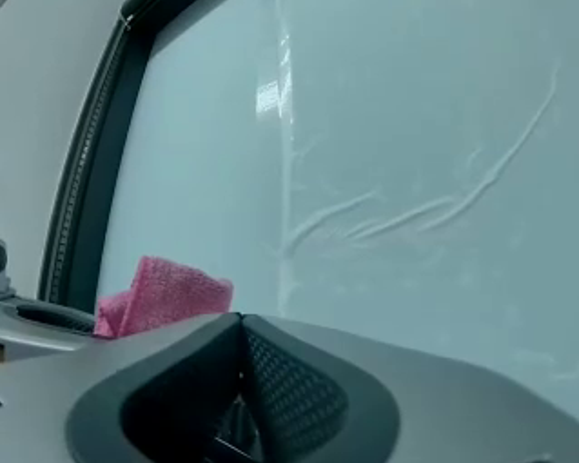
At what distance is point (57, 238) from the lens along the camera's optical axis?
0.39 meters

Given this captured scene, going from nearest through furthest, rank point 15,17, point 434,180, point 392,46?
point 434,180, point 392,46, point 15,17

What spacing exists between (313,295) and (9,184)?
55.2 centimetres

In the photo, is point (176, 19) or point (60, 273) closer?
point (60, 273)

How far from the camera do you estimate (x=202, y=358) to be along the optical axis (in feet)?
0.28

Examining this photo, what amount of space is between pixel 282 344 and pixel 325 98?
23.5 centimetres

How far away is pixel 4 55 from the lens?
29.2 cm

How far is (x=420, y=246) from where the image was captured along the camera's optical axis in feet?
0.64

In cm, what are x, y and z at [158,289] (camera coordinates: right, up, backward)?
(-6.3, -3.1, -12.6)

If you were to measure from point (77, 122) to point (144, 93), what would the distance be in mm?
162

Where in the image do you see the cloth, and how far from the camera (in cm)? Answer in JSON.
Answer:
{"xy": [160, 293], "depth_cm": 12.7}

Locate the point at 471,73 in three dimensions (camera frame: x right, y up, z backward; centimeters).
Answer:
(15.2, 11.8, -18.2)

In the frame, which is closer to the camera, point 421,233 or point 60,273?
point 421,233

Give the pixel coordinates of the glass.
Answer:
(485, 155)

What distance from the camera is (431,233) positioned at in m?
0.19

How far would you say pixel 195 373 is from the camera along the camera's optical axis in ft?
0.27

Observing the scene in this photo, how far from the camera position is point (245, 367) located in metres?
0.11

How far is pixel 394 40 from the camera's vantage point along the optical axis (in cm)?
21.8

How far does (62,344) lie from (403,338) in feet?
0.66
